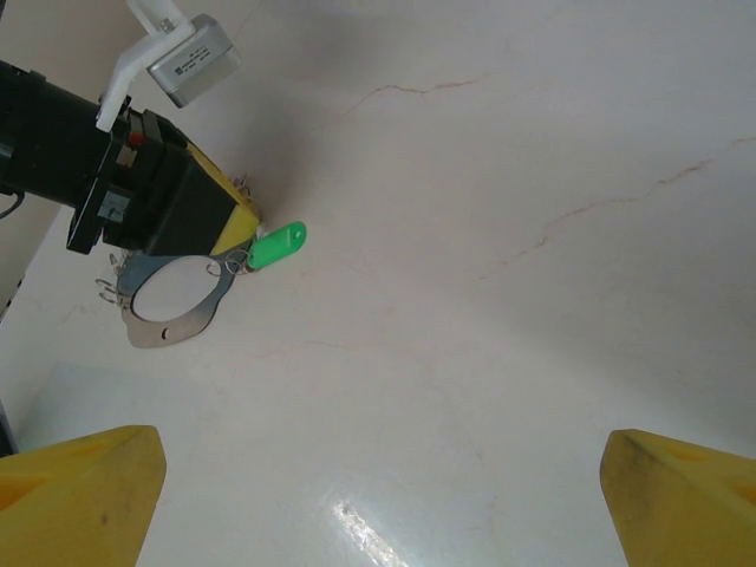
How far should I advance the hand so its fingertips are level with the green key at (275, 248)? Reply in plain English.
The fingertips would draw level with the green key at (275, 248) after a forward move of 20.8 centimeters.
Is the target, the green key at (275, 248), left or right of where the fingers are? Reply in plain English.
To center on the green key at (275, 248), the arm must translate left.
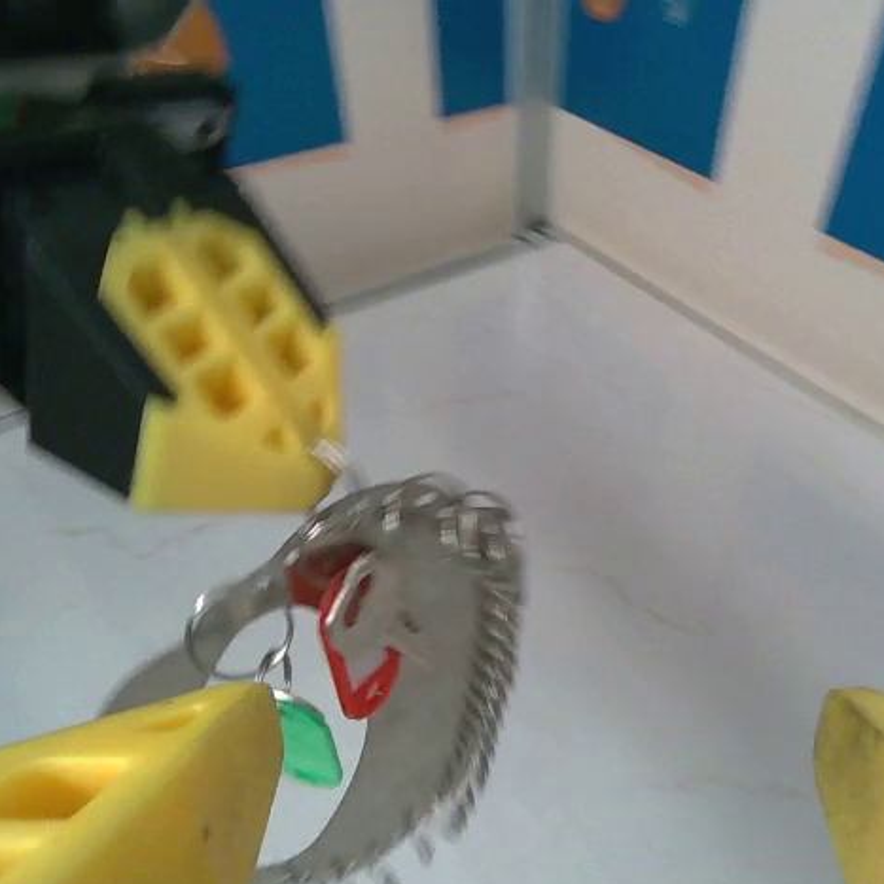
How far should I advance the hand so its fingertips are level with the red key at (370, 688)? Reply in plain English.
The fingertips would draw level with the red key at (370, 688) after a forward move of 7.4 centimeters.
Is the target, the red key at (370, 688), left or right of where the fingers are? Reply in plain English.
To center on the red key at (370, 688), the arm must translate left.
